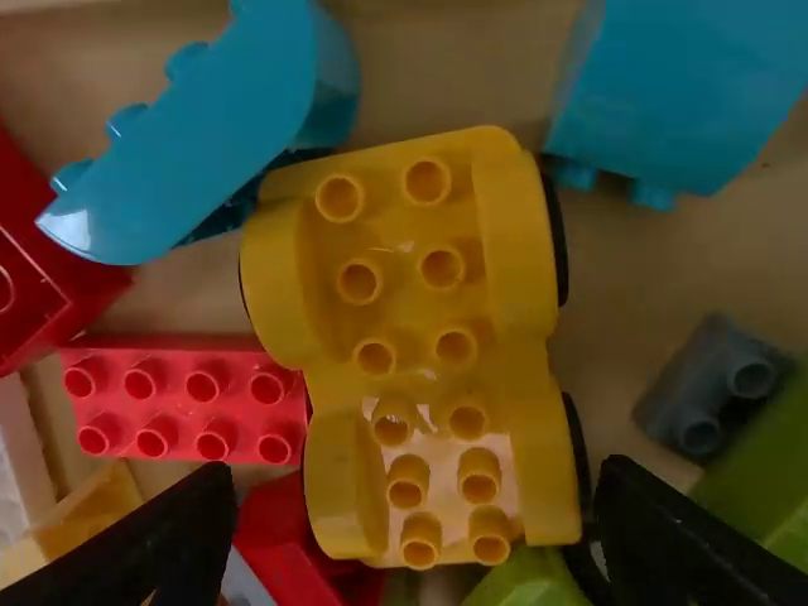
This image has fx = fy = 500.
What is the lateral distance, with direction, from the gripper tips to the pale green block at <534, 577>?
2.6 cm right
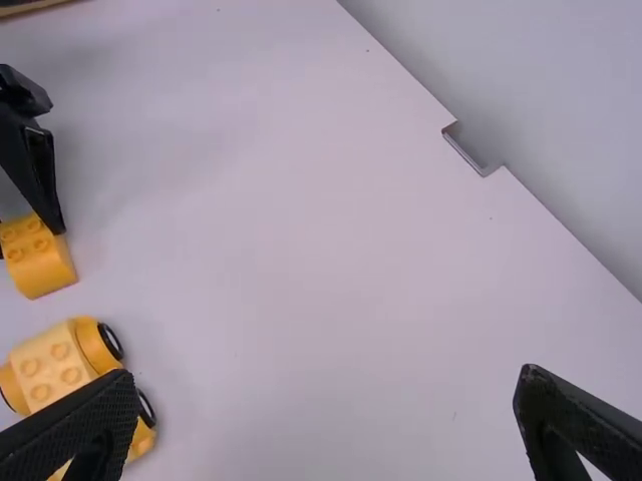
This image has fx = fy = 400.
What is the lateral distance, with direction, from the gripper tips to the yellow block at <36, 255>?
19.4 cm left
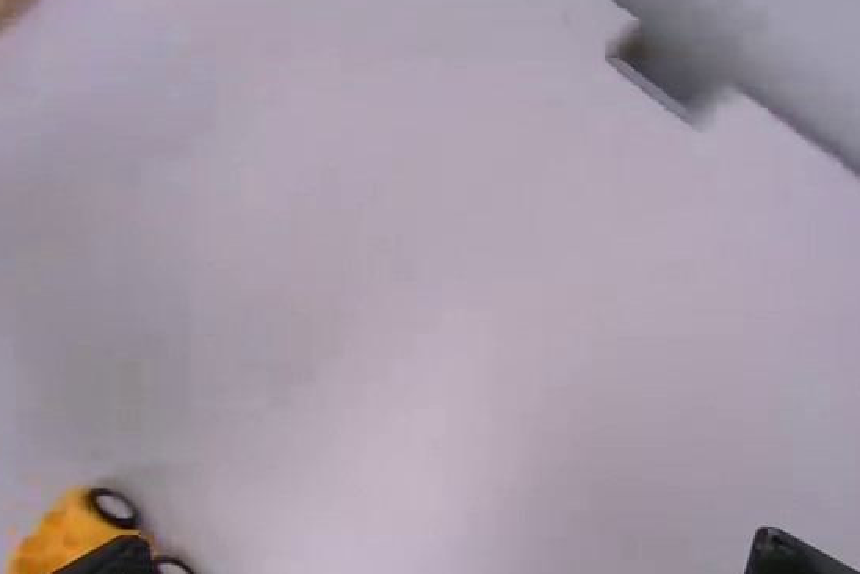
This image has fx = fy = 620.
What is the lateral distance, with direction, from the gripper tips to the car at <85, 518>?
16.6 cm left
